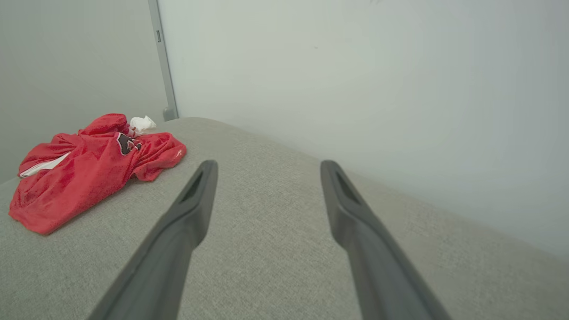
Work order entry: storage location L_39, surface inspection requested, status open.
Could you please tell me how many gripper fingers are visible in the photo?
Two gripper fingers.
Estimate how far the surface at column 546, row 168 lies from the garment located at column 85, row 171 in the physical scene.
686mm
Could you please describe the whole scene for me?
A crumpled red cloth with some white and dark details rests on a plain greyish surface, near pale walls or panels. Two dark gripper fingers reach in from the bottom of the view, with nothing held between them.
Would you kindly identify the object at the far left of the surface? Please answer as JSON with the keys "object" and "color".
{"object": "crumpled cloth, possibly a garment", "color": "red"}
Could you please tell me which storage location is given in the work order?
The storage location given is L_39.
